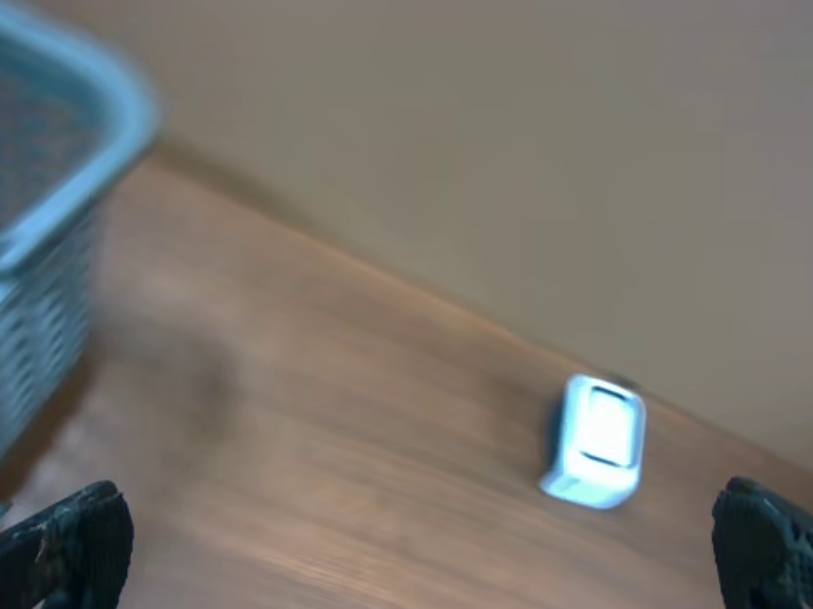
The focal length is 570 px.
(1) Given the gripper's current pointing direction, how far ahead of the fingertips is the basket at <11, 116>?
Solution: Approx. 338 mm.
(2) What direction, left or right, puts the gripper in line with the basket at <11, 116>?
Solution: Left, that's it.
